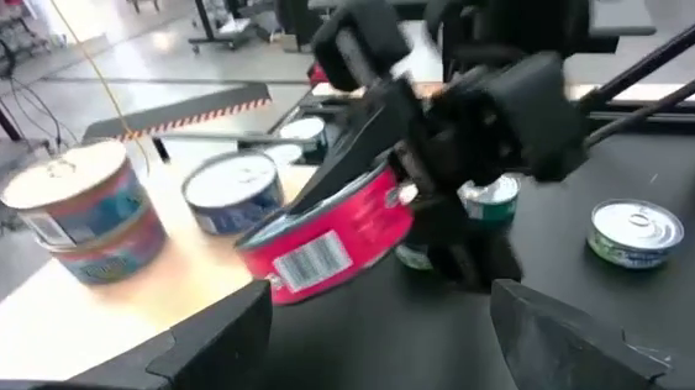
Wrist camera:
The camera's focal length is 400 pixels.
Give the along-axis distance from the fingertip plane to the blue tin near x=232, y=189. 233 millimeters
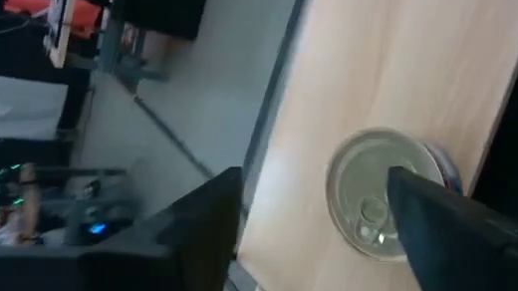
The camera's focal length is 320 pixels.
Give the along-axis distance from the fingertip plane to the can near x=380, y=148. 103 millimeters
